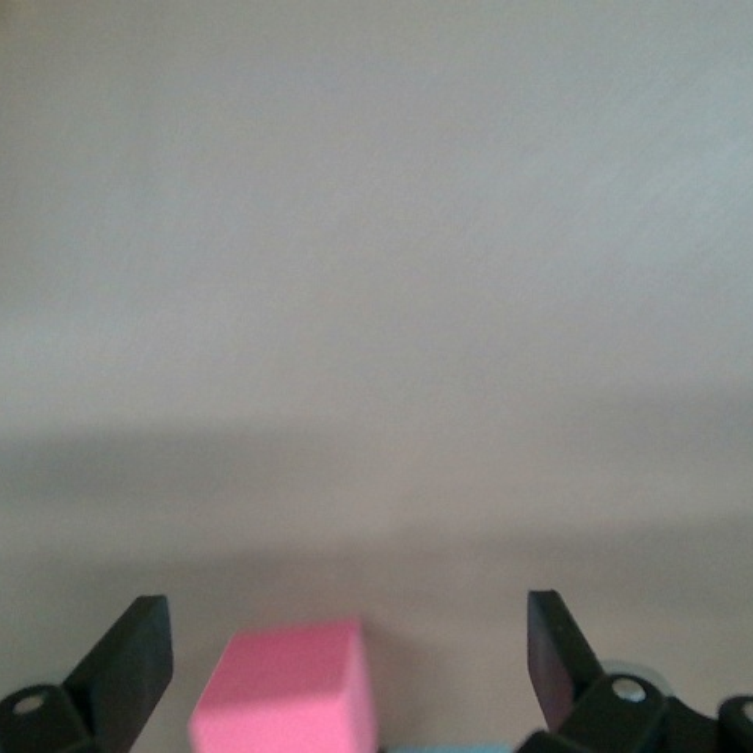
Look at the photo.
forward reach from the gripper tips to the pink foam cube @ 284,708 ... 2.1 inches
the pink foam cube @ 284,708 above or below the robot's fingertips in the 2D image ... below
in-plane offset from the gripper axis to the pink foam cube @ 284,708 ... left by 1.1 inches, then down by 2.7 inches
